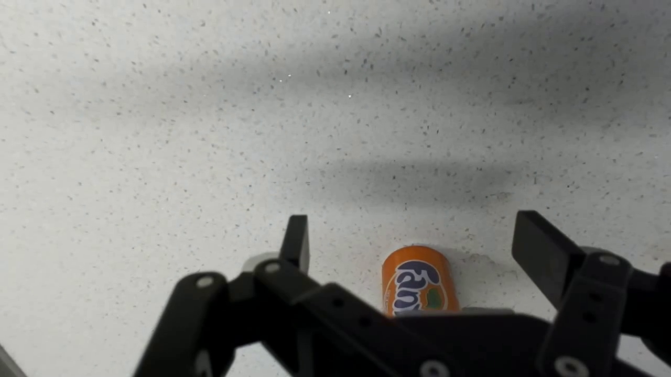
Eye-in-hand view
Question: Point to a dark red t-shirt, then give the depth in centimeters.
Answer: There isn't a dark red t-shirt in this view.

Question: Could you tell me how far apart pixel x=552, y=278 and pixel x=79, y=323 really are? Tell me briefly.
Answer: Between pixel x=552, y=278 and pixel x=79, y=323, the distance is 46.1 centimetres.

Question: Locate a can and estimate the distance from the camera (centimeters).
Answer: x=417, y=280, 27.8 centimetres

Question: Estimate depth: pixel x=72, y=265. Tell me briefly.
Answer: The camera's distance to pixel x=72, y=265 comes out to 36.2 centimetres.

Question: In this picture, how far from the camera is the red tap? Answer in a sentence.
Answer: I can't answer that: there isn't a red tap in the photo.

